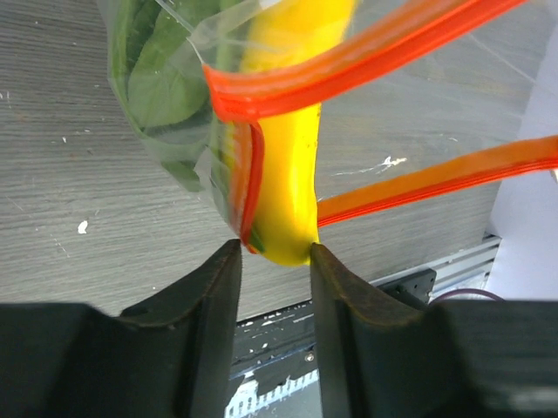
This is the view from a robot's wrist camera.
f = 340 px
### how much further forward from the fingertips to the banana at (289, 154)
approximately 1 cm

